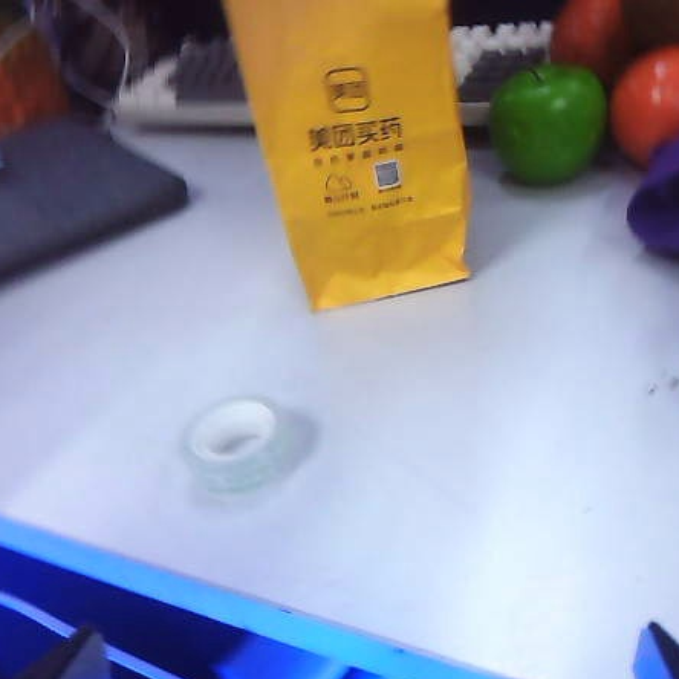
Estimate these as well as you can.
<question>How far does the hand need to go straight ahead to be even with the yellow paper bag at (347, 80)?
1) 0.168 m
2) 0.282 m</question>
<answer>2)</answer>
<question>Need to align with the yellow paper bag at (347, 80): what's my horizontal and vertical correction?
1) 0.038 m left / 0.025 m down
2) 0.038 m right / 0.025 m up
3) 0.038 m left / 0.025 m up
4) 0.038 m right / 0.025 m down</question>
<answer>3)</answer>
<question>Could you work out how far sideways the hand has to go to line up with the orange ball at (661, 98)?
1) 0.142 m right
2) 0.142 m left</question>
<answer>1)</answer>
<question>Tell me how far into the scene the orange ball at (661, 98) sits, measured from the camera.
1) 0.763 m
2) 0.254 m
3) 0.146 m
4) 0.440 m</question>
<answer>4)</answer>
